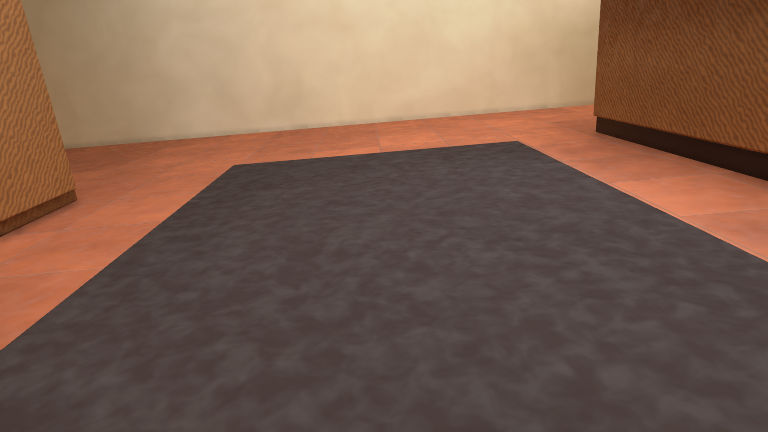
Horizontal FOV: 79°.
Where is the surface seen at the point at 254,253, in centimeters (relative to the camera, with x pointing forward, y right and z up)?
(107.7, -30.2, -8.7)

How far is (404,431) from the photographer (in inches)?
20.65

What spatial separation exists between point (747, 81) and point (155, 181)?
223.3 cm

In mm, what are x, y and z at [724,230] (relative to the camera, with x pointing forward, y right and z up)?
(1057, 778, -33)

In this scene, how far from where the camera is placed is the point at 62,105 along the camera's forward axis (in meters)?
3.32

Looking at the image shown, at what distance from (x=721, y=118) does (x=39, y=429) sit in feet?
6.22

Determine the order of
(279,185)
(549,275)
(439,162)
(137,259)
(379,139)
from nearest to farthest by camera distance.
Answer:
(549,275), (137,259), (279,185), (439,162), (379,139)

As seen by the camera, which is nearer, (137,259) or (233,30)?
(137,259)

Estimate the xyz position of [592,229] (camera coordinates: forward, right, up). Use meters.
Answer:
(1.058, 0.477, -0.031)

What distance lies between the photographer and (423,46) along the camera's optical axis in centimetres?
331.8

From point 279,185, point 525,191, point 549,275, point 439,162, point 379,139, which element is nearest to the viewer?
point 549,275

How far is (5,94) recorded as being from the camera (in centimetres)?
147.4

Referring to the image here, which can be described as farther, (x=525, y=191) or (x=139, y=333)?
(x=525, y=191)

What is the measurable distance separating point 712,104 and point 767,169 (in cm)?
29.9

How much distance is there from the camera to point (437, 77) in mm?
3390

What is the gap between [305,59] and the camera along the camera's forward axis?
10.849ft

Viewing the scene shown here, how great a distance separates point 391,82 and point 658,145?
1.97 meters

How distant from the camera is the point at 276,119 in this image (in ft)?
11.24

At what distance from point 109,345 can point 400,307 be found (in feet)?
1.56

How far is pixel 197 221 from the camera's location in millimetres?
1352

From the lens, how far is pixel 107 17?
3.16 m

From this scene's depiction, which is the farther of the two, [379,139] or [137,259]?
[379,139]

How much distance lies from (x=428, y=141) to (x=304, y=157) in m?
0.67
